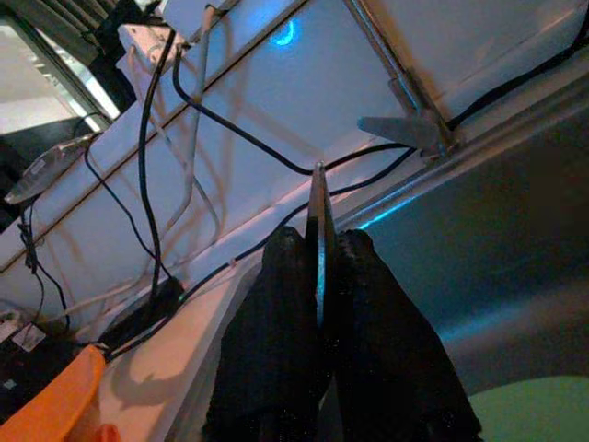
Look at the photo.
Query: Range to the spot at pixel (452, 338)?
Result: 37 cm
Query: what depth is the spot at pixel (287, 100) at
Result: 40 cm
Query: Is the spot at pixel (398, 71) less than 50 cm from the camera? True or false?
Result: true
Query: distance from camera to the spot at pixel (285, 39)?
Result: 37 cm
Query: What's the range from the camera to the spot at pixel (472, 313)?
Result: 36 cm
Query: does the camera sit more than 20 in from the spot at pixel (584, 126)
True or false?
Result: false
